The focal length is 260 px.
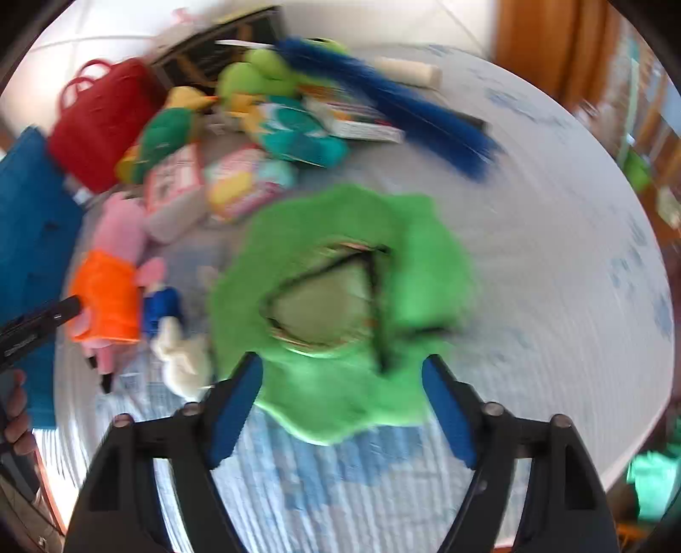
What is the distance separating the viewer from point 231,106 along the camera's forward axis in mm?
255

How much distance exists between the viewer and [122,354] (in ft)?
0.74

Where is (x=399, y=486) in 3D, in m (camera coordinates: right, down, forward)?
(0.043, 0.145, 0.147)

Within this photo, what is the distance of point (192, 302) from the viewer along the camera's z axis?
232 mm

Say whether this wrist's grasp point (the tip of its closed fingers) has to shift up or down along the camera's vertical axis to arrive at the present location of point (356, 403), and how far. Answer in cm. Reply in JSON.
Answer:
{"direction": "down", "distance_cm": 4.3}

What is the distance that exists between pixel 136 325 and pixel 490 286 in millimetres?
354

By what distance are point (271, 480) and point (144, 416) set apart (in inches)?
6.14

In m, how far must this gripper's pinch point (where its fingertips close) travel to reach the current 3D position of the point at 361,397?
0.06

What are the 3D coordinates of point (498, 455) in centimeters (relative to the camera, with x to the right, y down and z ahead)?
(4.3, 4.5, 5.0)

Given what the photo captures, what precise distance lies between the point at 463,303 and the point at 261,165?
215 millimetres

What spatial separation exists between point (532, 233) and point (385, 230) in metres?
0.15

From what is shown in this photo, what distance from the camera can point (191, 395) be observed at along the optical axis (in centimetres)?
17.6

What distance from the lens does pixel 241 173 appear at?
225mm

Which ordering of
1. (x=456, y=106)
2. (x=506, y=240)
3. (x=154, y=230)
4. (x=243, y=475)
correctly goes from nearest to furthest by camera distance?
(x=243, y=475)
(x=506, y=240)
(x=154, y=230)
(x=456, y=106)

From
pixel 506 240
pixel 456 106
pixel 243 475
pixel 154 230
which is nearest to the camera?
pixel 243 475

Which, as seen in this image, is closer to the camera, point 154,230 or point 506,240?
point 506,240

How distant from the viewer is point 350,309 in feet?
0.62

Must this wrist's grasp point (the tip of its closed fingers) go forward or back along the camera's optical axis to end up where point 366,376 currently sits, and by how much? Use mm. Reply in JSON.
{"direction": "forward", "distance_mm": 41}

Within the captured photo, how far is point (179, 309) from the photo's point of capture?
19.5cm

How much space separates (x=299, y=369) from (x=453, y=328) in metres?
0.12

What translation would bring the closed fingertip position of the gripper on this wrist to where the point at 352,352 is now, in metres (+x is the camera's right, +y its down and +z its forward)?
(0.007, 0.008, 0.046)

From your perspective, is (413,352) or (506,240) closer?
(413,352)

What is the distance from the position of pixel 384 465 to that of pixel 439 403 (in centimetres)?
10.8

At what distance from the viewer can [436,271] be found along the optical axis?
0.18 meters

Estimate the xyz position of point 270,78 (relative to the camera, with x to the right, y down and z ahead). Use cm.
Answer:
(-9.1, -27.5, 25.4)

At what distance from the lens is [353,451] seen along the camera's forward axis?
16.3 centimetres

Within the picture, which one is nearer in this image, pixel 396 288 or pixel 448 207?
pixel 396 288
